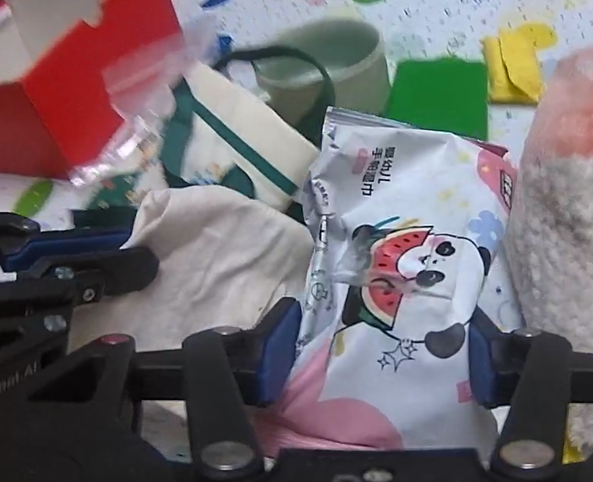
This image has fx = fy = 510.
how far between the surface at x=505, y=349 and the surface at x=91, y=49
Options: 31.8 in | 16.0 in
16.0 in
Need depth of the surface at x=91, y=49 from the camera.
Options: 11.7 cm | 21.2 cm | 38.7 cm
38.7 cm
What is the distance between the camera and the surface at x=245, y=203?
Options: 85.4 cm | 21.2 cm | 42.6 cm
21.2 cm
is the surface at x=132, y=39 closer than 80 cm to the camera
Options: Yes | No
Yes
